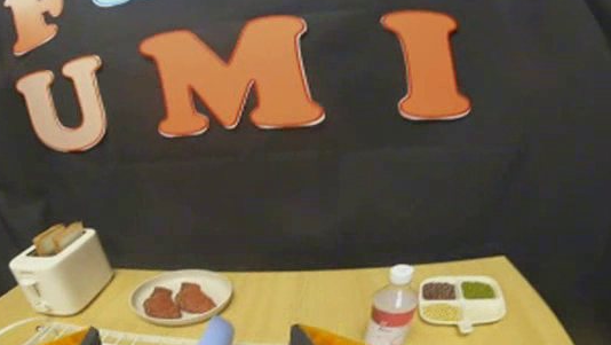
(1) How far does the white divided dish at 463,300 lie from the point of view of this shot (centimetres)? No need to be exact. Answer in a sentence.
Solution: The depth is 60 cm.
(2) Which one is less deep in the scene, point 290,214 or the white toaster at 63,272? Answer in a sentence.
Solution: The white toaster at 63,272 sits closer.
(3) How much distance lies between the white toaster at 63,272 and the white divided dish at 463,300, point to point (centimetres)? No need to be exact. Answer in a sentence.
Solution: The distance is about 73 cm.
(4) Which is closest to the camera between point 295,255 and point 328,25? Tell me briefly.
Solution: Point 328,25, it seems.
(5) How far back from the lens is point 332,14 (centimetres)? No need to be exact. Tell me briefly.
Solution: Approximately 64 cm.
(6) Range to point 225,5 (centimetres)? No need to be exact. Answer in a sentence.
Solution: The depth is 64 cm.
(7) distance from camera to point 296,76 (centimetres)? No need to be exact. Answer in a sentence.
Solution: It's about 67 cm away.
(8) How long would a straight line from point 290,214 to point 328,25 be (centimetres)? No need to be exact. Tell me briefly.
Solution: Estimated: 42 cm.
